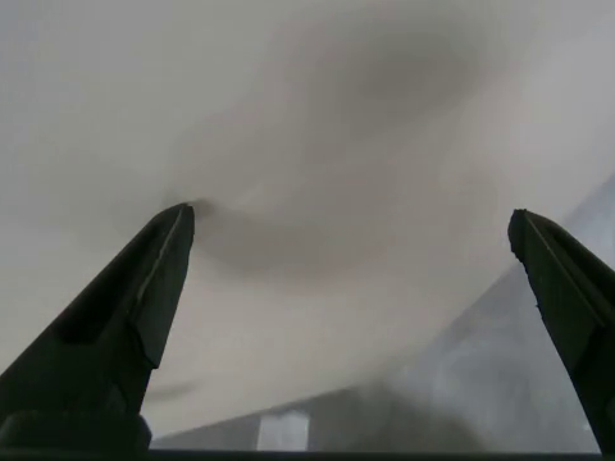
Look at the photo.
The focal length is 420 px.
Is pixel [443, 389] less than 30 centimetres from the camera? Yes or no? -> no
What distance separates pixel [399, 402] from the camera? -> Depth: 65.3 centimetres.
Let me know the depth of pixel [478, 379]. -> Estimated at 59.6 centimetres.
